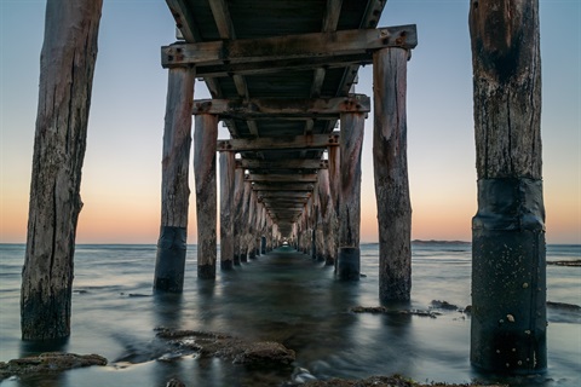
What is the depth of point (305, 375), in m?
2.442
